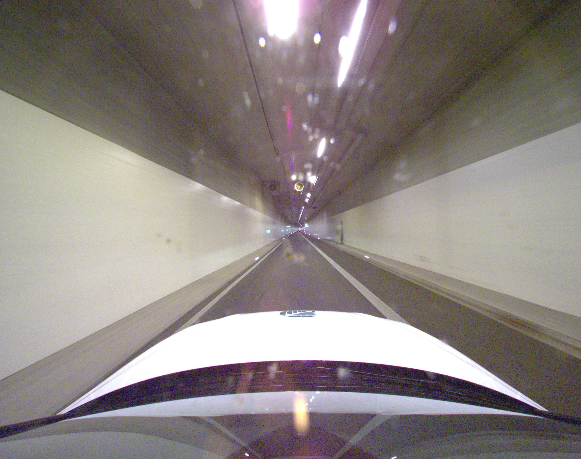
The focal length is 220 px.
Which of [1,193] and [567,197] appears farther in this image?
[567,197]

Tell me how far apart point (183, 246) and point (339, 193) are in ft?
60.0

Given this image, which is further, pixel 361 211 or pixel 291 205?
pixel 291 205

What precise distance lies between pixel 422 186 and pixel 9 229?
931cm

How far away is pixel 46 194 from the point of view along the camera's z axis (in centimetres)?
270

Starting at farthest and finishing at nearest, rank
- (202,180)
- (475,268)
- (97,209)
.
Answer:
(202,180)
(475,268)
(97,209)

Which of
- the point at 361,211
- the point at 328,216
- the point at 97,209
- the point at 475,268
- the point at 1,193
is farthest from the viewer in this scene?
the point at 328,216

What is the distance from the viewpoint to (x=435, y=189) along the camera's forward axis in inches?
271

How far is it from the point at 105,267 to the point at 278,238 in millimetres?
31800

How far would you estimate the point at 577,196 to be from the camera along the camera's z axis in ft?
11.2

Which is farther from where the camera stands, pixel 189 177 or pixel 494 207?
pixel 189 177

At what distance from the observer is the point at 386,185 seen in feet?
34.6

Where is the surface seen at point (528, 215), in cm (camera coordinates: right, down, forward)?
(448, -25, 417)

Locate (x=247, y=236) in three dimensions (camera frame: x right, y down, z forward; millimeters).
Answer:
(-2932, 517, 13415)

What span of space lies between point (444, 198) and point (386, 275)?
2886mm

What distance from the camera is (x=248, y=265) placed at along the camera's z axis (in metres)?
9.64

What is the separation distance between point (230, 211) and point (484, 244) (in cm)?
910

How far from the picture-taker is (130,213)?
4.05 m

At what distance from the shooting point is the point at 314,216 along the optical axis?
2016 inches

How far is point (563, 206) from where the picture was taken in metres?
3.62

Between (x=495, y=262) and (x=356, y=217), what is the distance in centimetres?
1132

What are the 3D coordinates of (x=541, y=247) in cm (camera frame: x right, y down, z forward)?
(450, 35, 396)

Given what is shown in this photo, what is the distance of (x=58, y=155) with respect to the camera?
2859 millimetres
